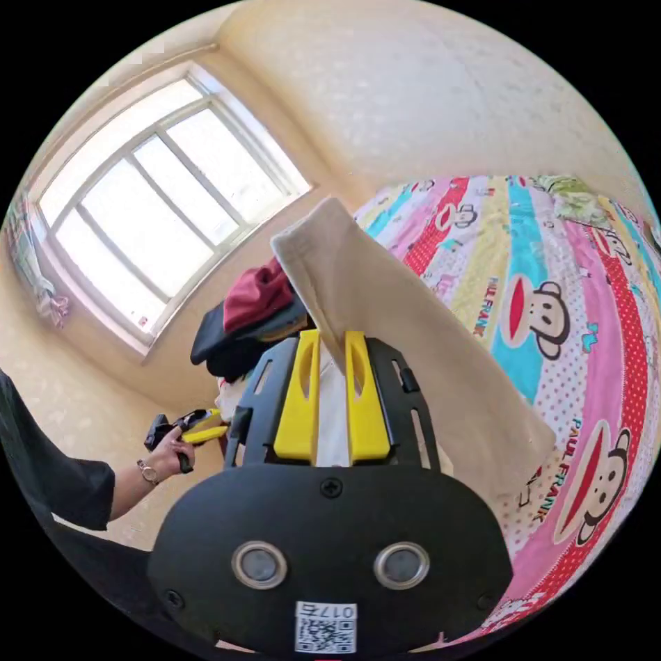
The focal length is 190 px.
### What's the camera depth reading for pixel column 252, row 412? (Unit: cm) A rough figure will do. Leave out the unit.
7

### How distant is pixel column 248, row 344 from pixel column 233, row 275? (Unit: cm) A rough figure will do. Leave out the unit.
85

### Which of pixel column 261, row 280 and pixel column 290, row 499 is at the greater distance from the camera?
pixel column 261, row 280

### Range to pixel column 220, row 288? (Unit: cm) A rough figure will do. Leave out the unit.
120

